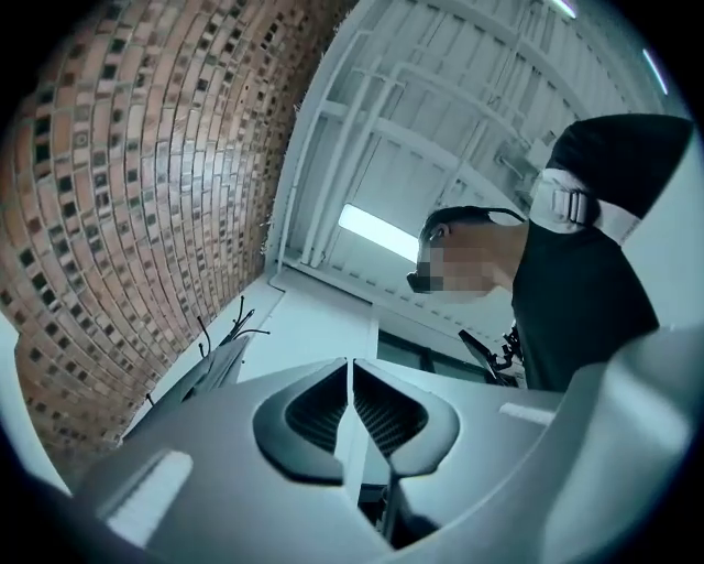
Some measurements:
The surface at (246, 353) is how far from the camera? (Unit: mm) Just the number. 1023
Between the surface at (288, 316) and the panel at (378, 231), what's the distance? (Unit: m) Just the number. 1.062
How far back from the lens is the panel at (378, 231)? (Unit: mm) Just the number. 1270
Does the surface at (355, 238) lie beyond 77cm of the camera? Yes.
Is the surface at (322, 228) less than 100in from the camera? Yes.
